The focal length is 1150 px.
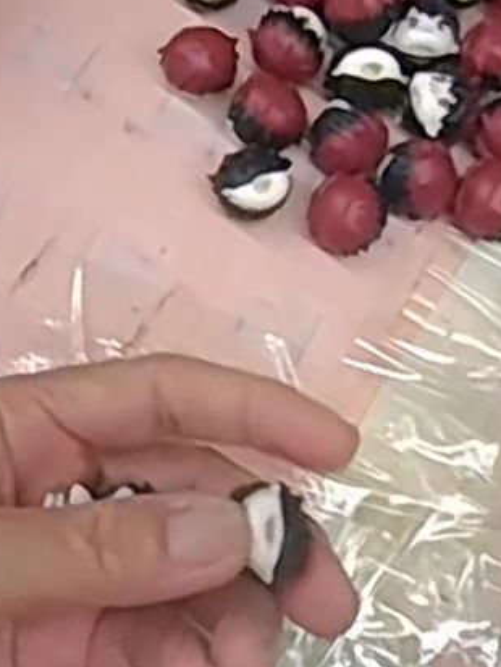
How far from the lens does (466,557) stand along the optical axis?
28.8 centimetres

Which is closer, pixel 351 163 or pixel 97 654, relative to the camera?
pixel 97 654

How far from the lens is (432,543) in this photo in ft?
0.946

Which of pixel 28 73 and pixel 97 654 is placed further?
pixel 28 73

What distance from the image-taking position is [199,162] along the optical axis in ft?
1.004

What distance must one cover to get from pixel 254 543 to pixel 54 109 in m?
0.139

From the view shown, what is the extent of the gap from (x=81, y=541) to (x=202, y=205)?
11.4 centimetres

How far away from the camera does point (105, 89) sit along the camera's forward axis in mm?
306

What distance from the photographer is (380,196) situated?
0.293 m

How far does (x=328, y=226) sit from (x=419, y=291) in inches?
1.22

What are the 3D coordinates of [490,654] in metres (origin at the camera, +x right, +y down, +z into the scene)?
(0.057, 0.077, 0.285)

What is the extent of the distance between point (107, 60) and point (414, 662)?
17.4 centimetres

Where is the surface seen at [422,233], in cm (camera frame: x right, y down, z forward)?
(4.5, -2.7, 30.6)

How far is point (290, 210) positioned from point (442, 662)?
118mm

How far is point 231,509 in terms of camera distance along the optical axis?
22.4cm

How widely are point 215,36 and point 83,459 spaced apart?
0.386ft

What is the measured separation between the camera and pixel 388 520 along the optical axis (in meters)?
0.288

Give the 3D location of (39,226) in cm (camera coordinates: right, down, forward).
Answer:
(-5.5, -2.8, 29.6)

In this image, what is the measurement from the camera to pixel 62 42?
1.010 feet

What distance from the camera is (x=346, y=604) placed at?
234 mm
